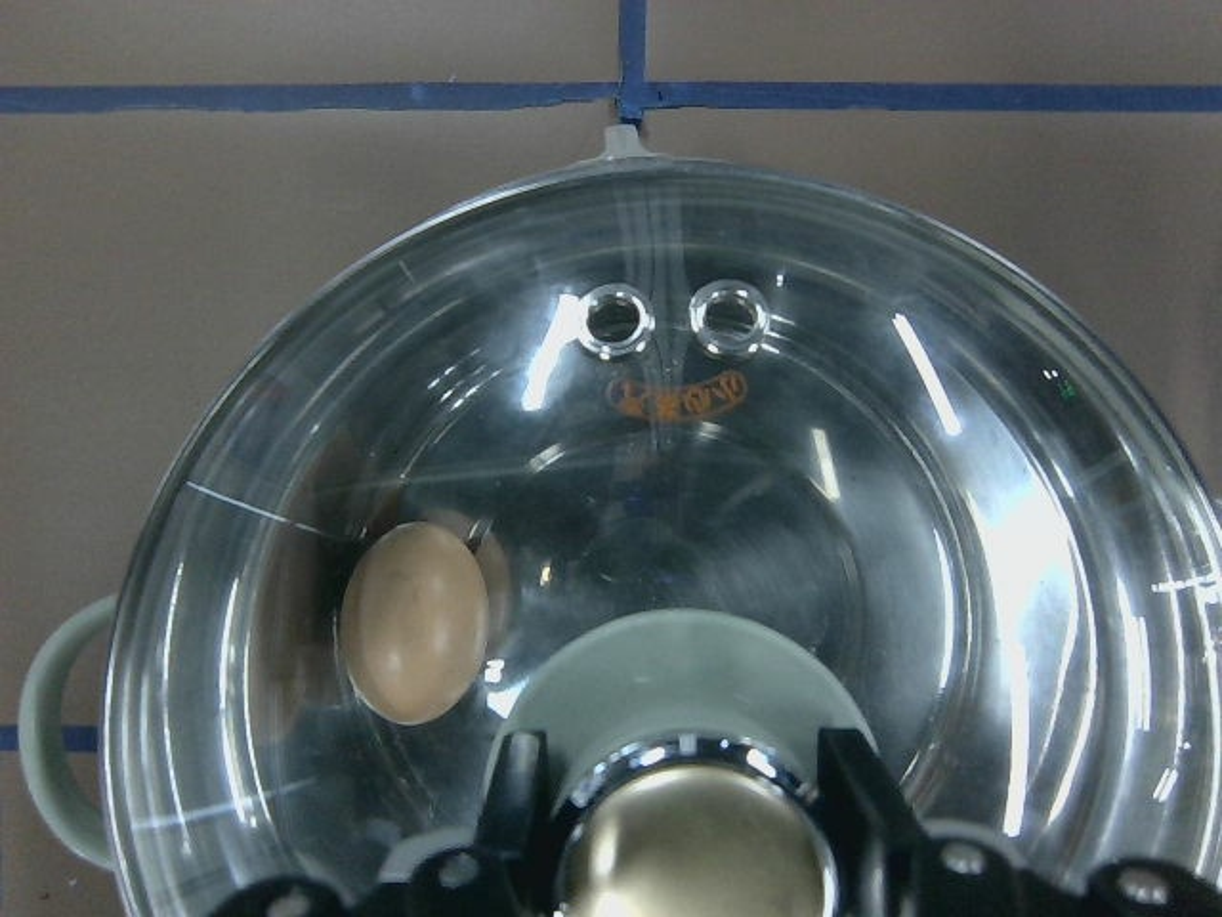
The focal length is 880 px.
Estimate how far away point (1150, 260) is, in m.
0.322
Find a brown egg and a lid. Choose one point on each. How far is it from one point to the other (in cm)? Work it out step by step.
Brown egg: at (413, 619), depth ≈ 25.0 cm
Lid: at (669, 383), depth ≈ 26.2 cm
Offset in the image plane ≈ 10.0 cm
Depth offset = 26.2 − 25.0 = 1.2 cm
Distance = √(offset in the image plane² + depth offset²) = √(10.0² + 1.2²) = 10.1 cm
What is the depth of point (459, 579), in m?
0.257
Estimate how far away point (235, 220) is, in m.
0.322
